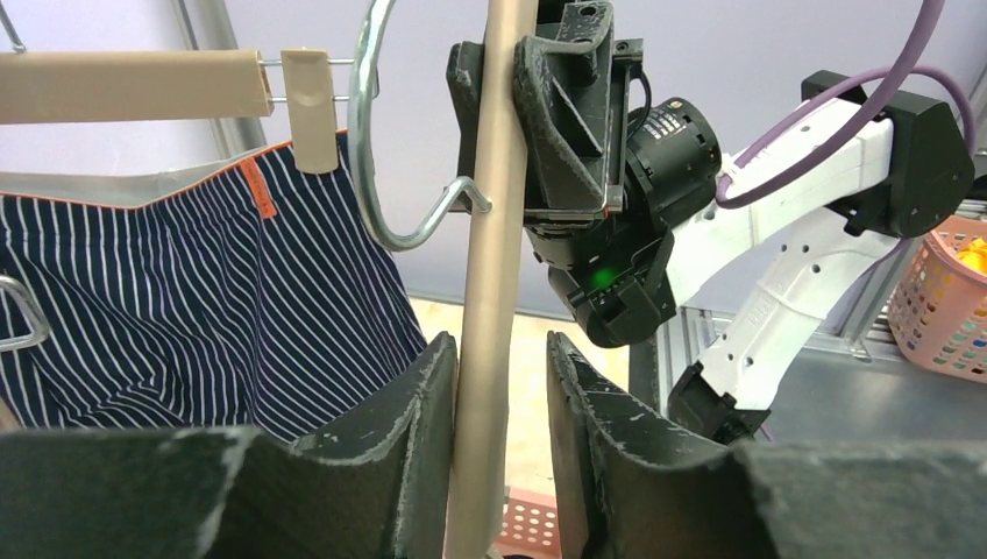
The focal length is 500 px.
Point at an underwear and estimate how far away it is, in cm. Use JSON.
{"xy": [217, 290], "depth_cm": 28.6}
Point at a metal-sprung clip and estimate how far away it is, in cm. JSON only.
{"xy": [12, 285], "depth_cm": 25.0}
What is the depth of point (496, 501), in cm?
13.7
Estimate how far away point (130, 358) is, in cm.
28.6
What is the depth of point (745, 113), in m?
0.63
